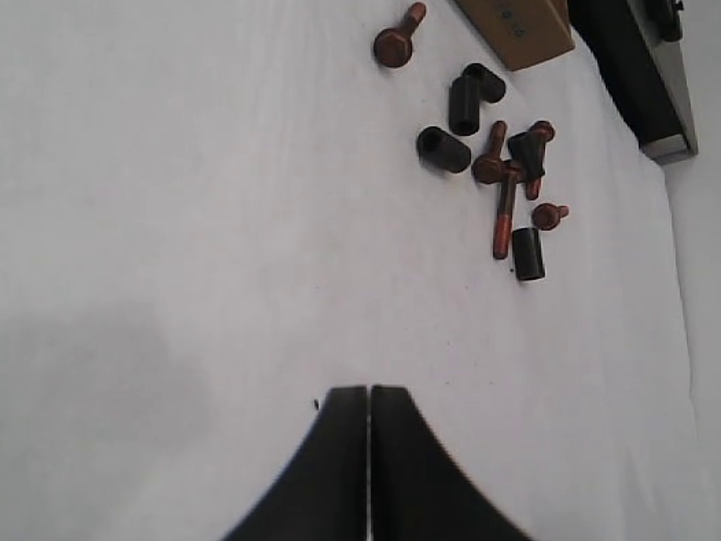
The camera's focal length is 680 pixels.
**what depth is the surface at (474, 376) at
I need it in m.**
About 0.385 m from the camera.

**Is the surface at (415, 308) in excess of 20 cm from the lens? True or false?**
true

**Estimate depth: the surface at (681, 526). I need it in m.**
Roughly 0.704 m from the viewpoint.

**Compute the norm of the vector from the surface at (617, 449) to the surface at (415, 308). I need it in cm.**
Estimated: 32.2 cm.

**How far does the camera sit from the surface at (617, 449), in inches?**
Maybe 22.6 in.

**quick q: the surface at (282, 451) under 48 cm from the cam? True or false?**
true

